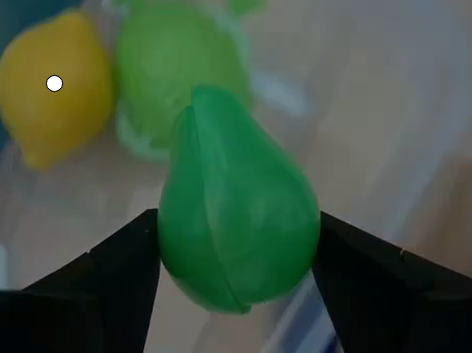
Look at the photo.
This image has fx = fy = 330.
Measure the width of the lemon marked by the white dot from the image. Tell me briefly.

Edge to edge, the lemon marked by the white dot spans 4.5 centimeters.

